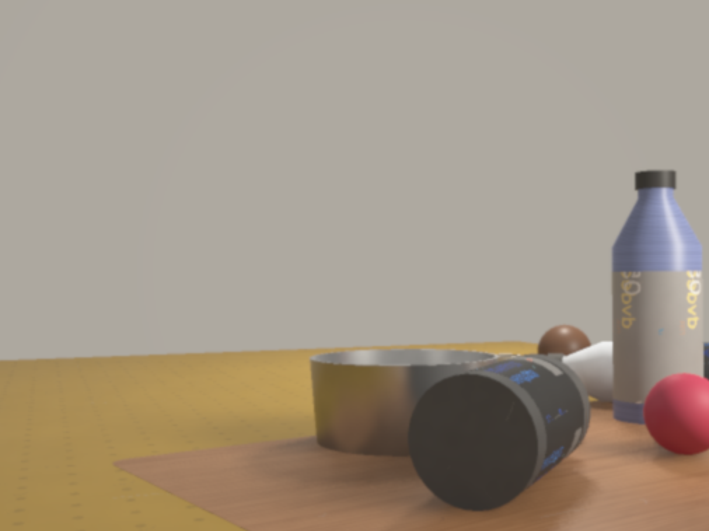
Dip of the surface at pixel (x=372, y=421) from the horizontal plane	85°
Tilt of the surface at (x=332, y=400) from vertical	5°
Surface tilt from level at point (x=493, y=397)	90°
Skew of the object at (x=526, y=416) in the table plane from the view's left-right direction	64°
